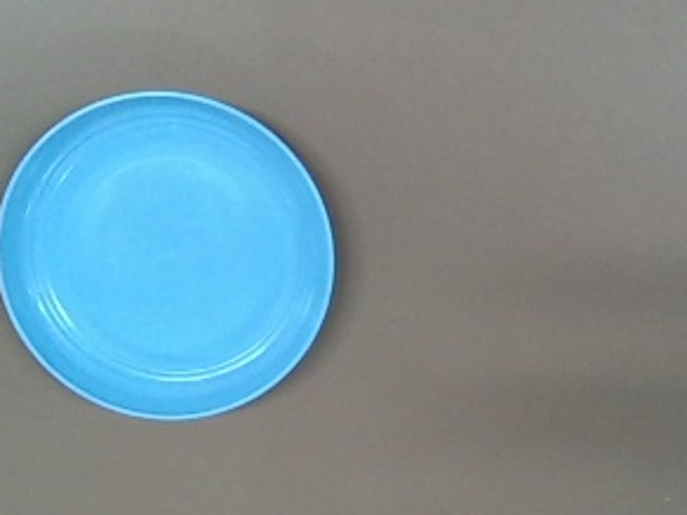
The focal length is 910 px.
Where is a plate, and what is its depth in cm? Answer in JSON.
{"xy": [165, 241], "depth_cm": 55.1}
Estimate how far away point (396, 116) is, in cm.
54.7
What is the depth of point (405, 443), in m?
0.591
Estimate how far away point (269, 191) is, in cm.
54.4
